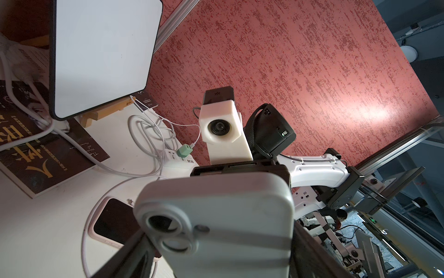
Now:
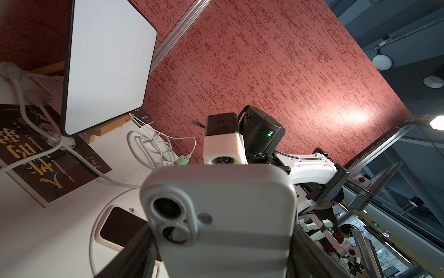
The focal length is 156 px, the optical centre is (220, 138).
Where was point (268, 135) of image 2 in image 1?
moved
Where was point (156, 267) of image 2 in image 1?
[154, 263]
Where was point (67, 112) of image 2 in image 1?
[56, 92]
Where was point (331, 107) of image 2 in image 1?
[350, 102]
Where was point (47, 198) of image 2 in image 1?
[34, 189]
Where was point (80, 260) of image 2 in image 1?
[70, 257]
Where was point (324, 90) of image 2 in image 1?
[344, 82]
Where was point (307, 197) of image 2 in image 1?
[318, 199]
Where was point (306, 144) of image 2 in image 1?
[317, 140]
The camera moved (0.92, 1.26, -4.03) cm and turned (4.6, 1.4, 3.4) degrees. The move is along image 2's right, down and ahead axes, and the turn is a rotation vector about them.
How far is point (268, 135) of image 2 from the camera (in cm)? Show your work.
In image 1: it moved, so can't triangulate
Depth by eye ≈ 23.0 cm
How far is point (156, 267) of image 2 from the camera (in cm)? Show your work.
In image 1: (154, 263)
Lens distortion: small, but non-square pixels can throw off triangulation
Depth by eye ≈ 33.6 cm
